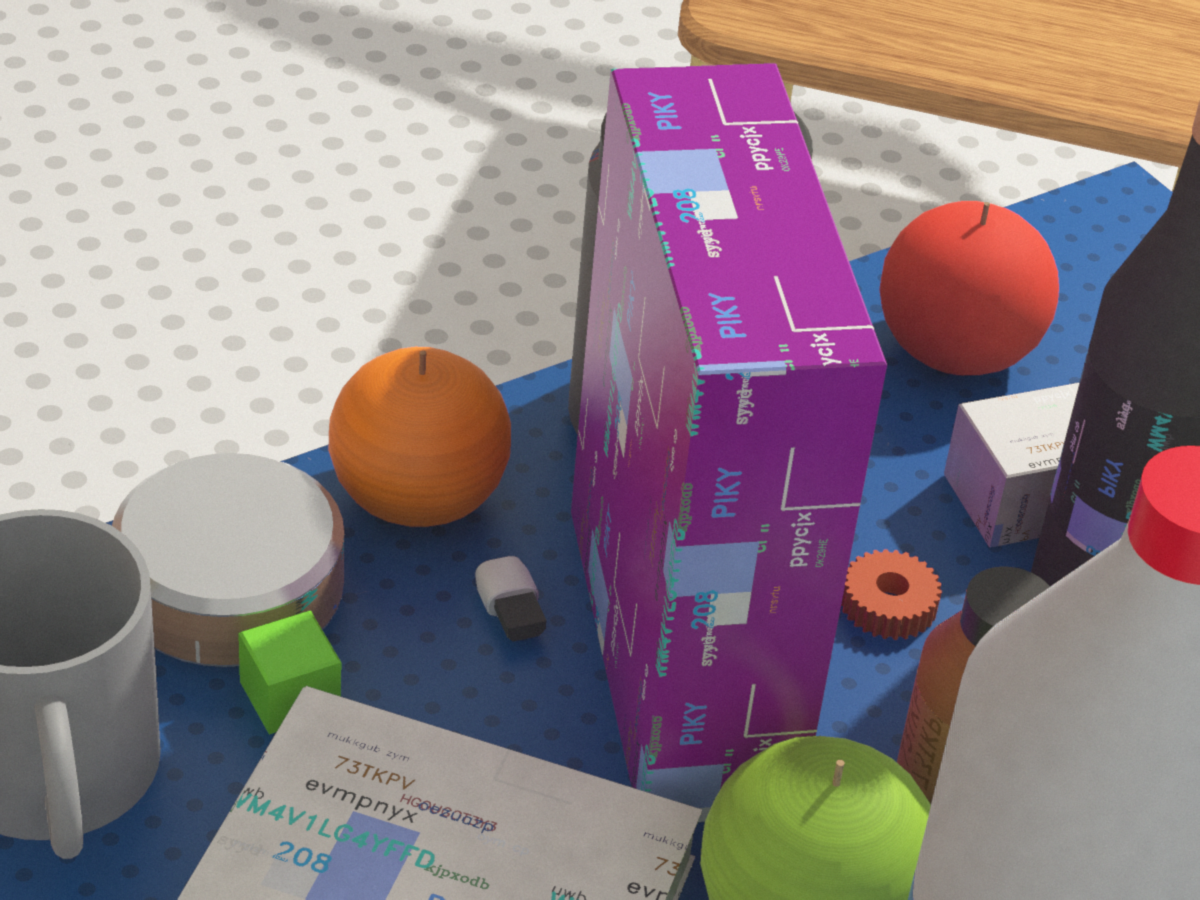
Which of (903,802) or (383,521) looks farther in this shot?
(383,521)

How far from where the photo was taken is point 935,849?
680mm

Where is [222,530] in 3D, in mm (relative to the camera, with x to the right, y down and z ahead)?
(-138, 29, 961)

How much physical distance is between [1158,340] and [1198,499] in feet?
1.041

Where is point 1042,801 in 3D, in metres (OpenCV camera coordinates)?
(0.106, 0.084, 0.629)

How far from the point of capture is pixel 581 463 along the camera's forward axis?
0.999 metres

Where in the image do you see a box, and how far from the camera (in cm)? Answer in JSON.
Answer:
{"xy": [717, 424], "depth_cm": 79.1}

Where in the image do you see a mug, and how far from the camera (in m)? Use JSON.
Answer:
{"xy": [80, 699], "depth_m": 0.854}

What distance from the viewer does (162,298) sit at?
7.735ft

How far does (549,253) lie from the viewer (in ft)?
8.025

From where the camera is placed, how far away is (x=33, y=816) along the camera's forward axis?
0.886m

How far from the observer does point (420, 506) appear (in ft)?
3.238

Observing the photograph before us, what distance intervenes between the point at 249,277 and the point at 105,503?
317 mm

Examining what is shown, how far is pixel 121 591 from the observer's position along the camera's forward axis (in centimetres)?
90.3

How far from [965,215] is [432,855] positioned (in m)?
0.375

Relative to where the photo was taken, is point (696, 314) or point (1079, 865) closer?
point (1079, 865)

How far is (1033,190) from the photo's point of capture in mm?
2575

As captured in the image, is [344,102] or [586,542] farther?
[344,102]

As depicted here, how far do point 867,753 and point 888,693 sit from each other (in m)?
0.116
